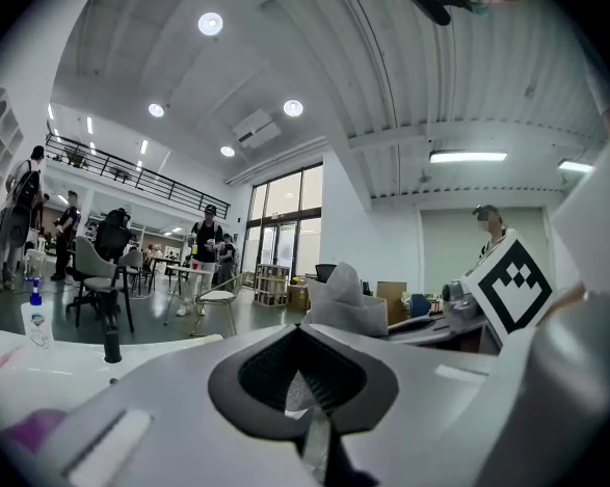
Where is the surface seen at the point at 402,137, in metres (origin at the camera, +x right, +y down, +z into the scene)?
(1.213, -1.304, 1.570)

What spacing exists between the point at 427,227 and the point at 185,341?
4052mm

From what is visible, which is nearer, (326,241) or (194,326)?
(194,326)

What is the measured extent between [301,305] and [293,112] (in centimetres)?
487.8

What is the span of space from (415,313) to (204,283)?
3.23 m

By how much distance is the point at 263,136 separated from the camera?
179.74 inches

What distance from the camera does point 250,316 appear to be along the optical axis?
220.5cm

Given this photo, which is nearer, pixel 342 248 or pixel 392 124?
pixel 392 124

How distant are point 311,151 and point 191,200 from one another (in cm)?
479.5

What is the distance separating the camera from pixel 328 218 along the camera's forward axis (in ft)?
13.27

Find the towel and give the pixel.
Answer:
[299,393]

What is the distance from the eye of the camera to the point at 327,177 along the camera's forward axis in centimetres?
431.7

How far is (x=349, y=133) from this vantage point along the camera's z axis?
1842mm

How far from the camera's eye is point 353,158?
6.668 feet

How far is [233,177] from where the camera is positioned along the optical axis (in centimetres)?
614.8

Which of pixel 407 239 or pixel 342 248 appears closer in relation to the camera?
pixel 407 239

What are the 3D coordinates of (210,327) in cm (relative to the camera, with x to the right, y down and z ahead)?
(-107.0, 96.4, 147.9)

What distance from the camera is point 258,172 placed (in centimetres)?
575.4
